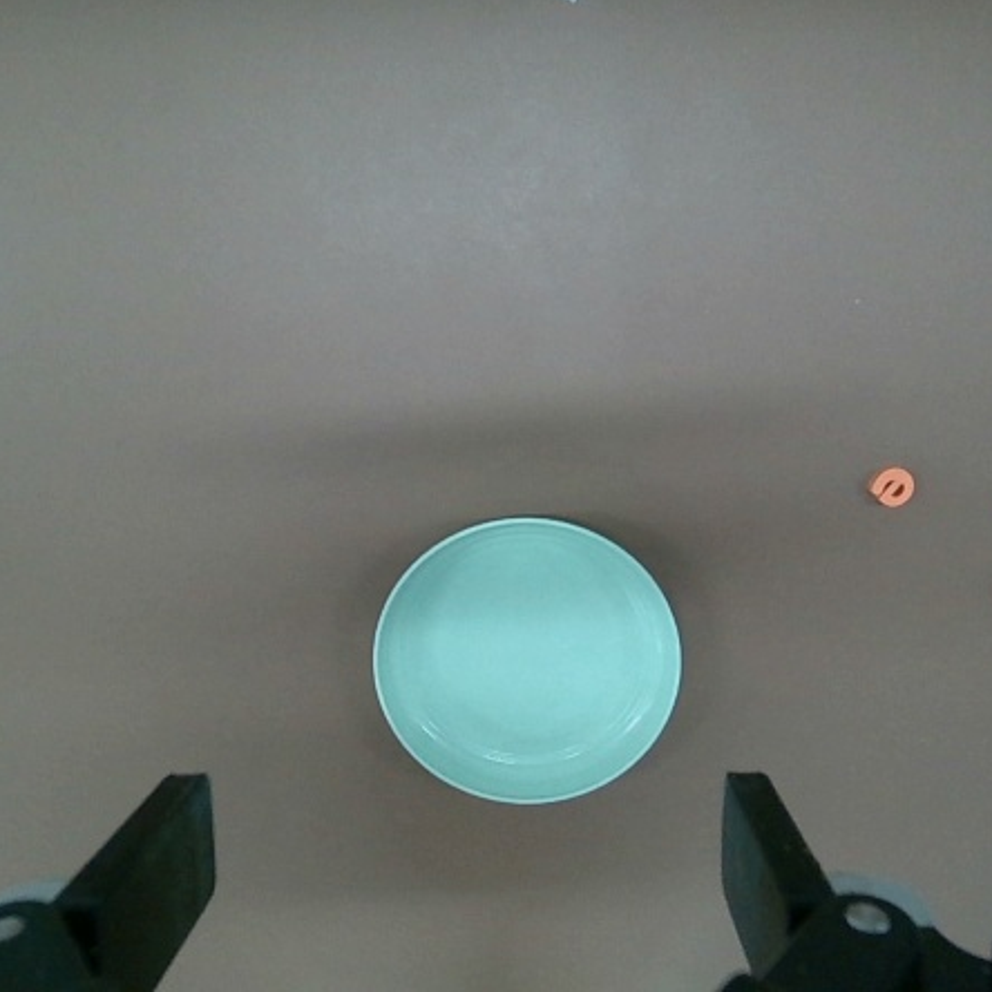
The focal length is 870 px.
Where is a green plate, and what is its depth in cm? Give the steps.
Location: (526, 640)
Endpoints: (374, 661), (680, 661)
Size in pixels = 680 - 374 = 306 px
Real size ~ 19.7 cm
Distance from the camera = focal length * real size / size in pixels = 870 * 19.7 / 306 = 56.0 cm
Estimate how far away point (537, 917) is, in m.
0.62
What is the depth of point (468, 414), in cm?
54.7
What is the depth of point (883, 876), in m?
0.61
